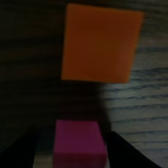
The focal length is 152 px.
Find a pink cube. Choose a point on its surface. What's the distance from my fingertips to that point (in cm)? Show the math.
Where the fingertips would meet: at (69, 140), depth ≈ 9.6 cm
Pink cube: at (79, 142), depth ≈ 7.7 cm
Forward = object depth - fingertip depth = 7.7 - 9.6 = -1.9 cm
Right of the fingertips ≈ 0.5 cm
Down from the fingertips ≈ -0.6 cm
Distance = √(forward² + right² + down²) = √((-1.9)² + 0.5² + (-0.6)²) = 2.1 cm
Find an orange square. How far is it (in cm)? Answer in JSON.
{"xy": [102, 42], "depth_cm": 5.2}
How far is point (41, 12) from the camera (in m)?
0.07
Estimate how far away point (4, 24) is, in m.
0.07
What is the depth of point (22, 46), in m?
0.08
